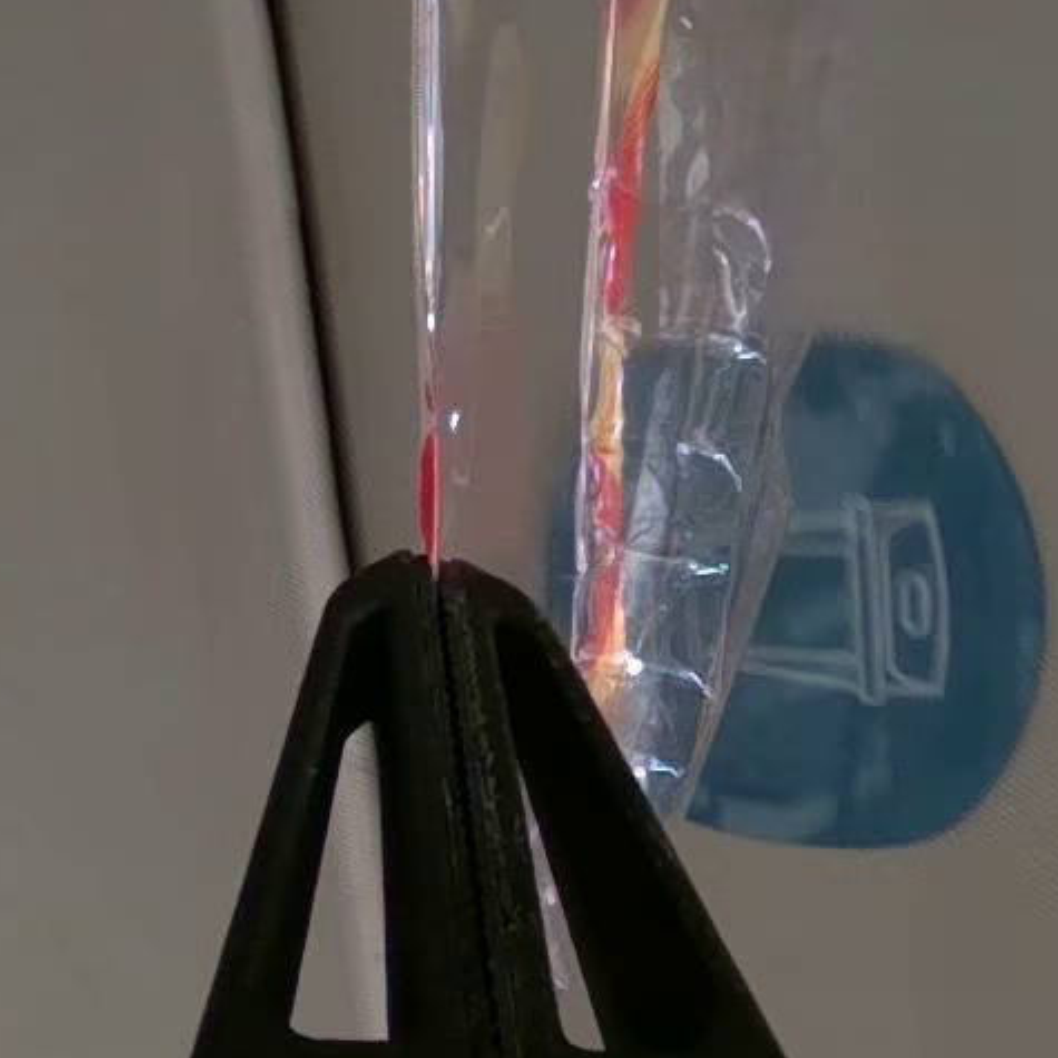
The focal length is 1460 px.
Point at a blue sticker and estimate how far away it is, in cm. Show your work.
Location: (883, 693)
Edges: (770, 579), (1043, 644)
Size in pixels = √((1043 - 770)² + (644 - 579)²) = 281 px
Physical size ≈ 4.7 cm
Depth = focal length × physical size / size in pixels = 1460 × 4.7 / 281 = 24.4 cm
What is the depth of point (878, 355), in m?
0.24
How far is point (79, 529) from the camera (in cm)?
35.6
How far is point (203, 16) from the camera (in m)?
0.29
